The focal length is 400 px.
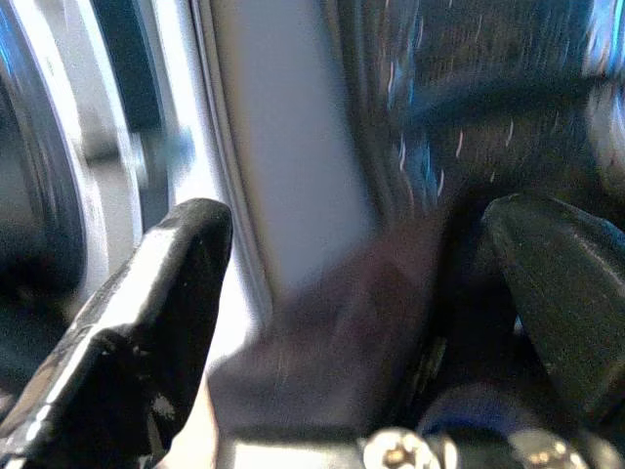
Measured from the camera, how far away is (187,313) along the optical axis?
0.223 feet

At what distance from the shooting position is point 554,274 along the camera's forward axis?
0.250ft

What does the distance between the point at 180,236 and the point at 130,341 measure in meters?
0.020

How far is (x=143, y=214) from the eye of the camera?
0.730 feet

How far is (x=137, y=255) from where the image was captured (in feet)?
0.222

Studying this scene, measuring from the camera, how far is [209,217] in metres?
0.079

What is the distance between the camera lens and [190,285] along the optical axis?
6.9 centimetres

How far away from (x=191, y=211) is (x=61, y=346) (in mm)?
32

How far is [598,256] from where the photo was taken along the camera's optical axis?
0.215ft

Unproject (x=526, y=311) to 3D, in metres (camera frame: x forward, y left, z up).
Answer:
(0.085, -0.046, -0.017)

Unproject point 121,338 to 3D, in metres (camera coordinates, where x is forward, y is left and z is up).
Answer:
(0.056, 0.027, -0.015)

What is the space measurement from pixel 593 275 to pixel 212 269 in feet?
0.224

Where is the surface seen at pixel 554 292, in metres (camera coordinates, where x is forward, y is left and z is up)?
(0.077, -0.047, -0.012)

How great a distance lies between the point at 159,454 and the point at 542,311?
0.251 feet

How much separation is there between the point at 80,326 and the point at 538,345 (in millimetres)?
84

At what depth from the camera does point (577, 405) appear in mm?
68

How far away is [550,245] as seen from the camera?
0.076 m

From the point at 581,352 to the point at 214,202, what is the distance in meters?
0.077
